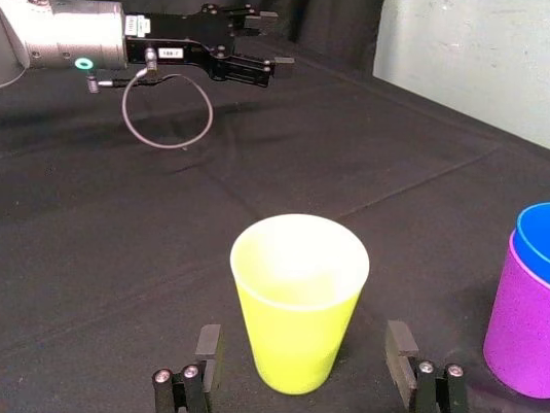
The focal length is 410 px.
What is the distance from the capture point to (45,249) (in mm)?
311

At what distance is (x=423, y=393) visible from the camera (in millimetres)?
143

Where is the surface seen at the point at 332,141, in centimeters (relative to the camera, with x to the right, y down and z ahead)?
(6.6, -7.4, 46.2)

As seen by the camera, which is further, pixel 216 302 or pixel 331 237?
pixel 216 302

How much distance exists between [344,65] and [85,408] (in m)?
0.632

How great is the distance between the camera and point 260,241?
20.7cm

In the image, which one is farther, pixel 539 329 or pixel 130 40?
pixel 130 40

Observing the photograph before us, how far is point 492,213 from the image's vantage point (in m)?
0.353

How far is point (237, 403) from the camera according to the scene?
0.703ft

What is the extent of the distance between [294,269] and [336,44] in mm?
752

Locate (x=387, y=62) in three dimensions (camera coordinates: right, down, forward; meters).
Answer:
(0.269, -0.345, 0.966)

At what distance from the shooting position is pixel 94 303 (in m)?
0.269

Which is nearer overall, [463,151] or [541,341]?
[541,341]

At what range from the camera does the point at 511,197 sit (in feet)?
1.229

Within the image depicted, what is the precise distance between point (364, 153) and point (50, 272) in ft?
1.037

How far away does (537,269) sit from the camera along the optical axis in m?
0.177

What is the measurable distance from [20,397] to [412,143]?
1.380 ft

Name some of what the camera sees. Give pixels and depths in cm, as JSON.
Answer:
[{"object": "white label", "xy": [175, 54], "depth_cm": 36.1}]
